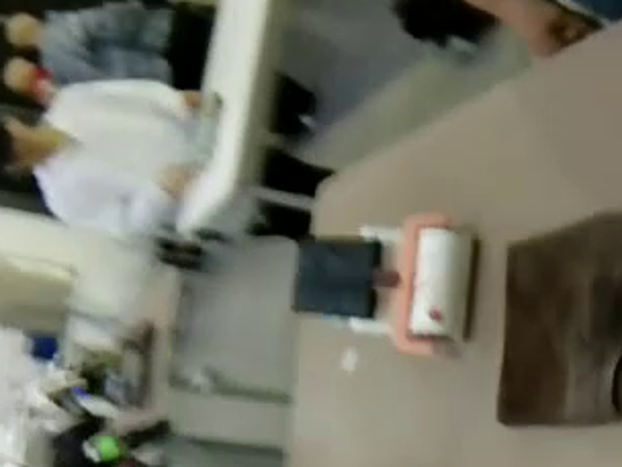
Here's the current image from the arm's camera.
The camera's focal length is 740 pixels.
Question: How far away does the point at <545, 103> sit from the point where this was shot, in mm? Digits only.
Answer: 674

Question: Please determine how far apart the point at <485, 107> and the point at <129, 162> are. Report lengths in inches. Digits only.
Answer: 71.2

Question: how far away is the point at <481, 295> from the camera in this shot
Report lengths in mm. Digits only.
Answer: 711

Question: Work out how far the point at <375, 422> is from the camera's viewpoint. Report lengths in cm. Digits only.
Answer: 86.9

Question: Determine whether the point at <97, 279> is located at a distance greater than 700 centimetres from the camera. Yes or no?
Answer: No.

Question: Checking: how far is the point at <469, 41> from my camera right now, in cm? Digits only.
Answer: 244.9

